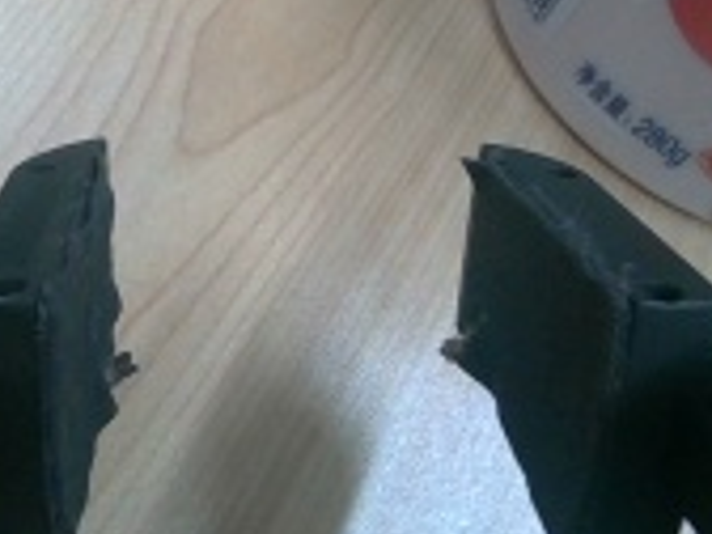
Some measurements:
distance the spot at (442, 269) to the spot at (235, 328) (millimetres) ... 33
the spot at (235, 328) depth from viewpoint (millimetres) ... 126
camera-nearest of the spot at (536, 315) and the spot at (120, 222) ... spot at (536, 315)
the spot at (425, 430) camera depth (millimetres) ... 128
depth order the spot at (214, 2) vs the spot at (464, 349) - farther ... spot at (214, 2)
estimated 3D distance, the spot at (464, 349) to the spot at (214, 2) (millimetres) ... 77
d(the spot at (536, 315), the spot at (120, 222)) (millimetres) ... 64
